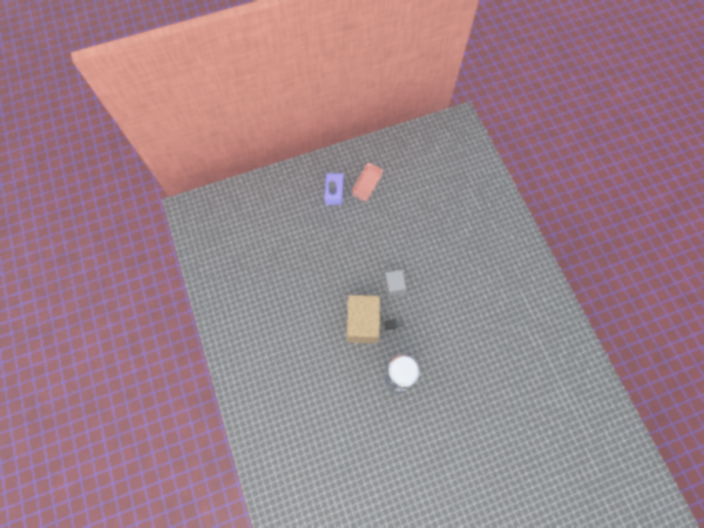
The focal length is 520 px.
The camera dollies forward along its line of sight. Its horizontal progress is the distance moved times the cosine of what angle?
70 degrees
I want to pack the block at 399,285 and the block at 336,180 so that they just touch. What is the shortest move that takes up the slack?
7.6 inches
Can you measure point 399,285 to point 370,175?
10.9 inches
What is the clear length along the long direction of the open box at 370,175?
3.0 inches
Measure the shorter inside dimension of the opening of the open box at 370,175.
1.3 inches
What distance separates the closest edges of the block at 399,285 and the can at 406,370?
5.8 inches
